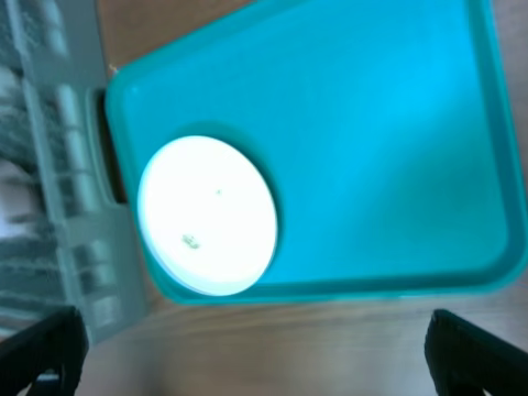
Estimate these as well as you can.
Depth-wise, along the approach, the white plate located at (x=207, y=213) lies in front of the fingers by 11.8 in.
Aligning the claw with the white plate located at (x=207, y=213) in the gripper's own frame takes 2.2 in left and 4.7 in down.
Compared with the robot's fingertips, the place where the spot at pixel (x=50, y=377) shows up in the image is lower.
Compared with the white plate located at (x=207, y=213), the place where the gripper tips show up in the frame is lower.
